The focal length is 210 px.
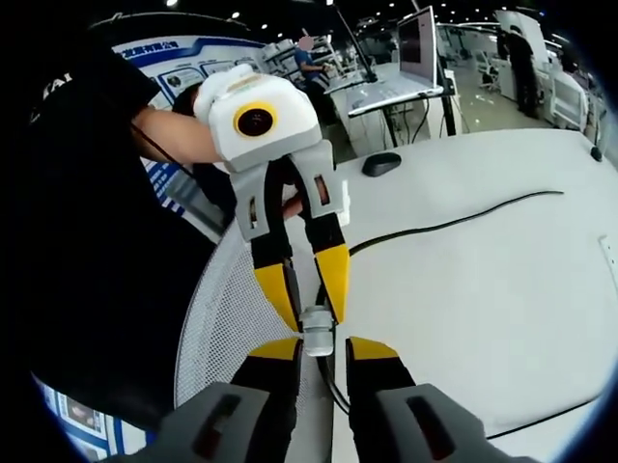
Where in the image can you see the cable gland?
(318,333)

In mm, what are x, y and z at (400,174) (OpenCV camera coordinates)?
(190, -149, 421)

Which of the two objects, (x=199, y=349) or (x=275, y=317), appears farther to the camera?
(x=275, y=317)

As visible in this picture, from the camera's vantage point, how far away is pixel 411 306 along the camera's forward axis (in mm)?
245

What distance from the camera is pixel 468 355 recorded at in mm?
166

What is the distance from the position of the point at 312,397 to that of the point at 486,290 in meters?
0.278

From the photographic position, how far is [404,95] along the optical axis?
37.3 centimetres

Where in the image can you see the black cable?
[330,382]

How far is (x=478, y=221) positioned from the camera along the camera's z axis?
265mm

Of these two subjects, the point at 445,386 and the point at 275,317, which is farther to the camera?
the point at 275,317

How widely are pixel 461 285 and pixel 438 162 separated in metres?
0.307

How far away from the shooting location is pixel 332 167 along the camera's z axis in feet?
0.422

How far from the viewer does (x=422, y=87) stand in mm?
361

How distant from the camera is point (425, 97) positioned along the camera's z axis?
35.7cm

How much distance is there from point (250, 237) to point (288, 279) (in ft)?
0.131

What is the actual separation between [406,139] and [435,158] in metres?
1.738

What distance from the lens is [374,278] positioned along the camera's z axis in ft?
0.978

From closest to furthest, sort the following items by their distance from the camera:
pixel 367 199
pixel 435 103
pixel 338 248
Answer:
pixel 338 248
pixel 367 199
pixel 435 103

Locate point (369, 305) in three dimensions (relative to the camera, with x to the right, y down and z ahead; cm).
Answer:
(7.5, 9.4, 27.4)
